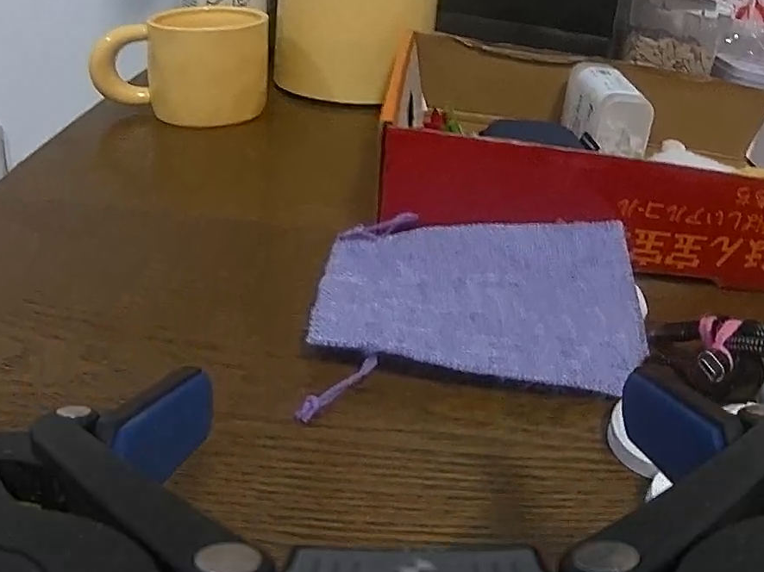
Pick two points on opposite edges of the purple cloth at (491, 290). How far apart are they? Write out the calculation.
Real size ≈ 14.1 cm
Opposite edges: (326, 266), (641, 313)
Apparent size = √((641 − 326)² + (313 − 266)²) = 318 px
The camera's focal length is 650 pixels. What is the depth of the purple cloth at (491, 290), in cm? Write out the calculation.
Distance from the camera = focal length × real size ÷ apparent size = 650 × 14.1 ÷ 318 = 28.8 cm
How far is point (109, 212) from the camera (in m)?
0.34
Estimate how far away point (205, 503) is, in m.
0.18
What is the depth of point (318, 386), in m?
0.24
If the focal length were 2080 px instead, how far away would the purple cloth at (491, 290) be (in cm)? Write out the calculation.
Distance from the camera = focal length × real size ÷ apparent size = 2080 × 14.1 ÷ 318 = 92.2 cm
